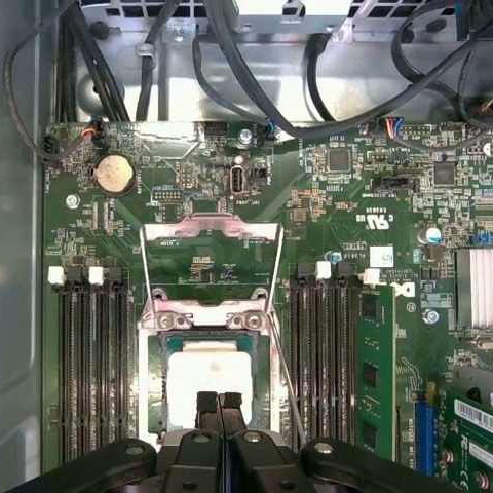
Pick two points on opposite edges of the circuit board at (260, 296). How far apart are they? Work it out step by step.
Actual size ≈ 22.3 cm
Edges: (44, 295), (455, 298)
Apparent size = √((455 - 44)² + (298 - 295)²) = 411 px
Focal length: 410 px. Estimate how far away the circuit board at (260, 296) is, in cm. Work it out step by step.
Depth = focal length × actual size / apparent size = 410 × 22.3 / 411 = 22.2 cm
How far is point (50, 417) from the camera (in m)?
0.217
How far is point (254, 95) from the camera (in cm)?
18.0
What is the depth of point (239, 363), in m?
0.211
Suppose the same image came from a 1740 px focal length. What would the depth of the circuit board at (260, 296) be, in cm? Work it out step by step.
Depth = focal length × actual size / apparent size = 1740 × 22.3 / 411 = 94.4 cm
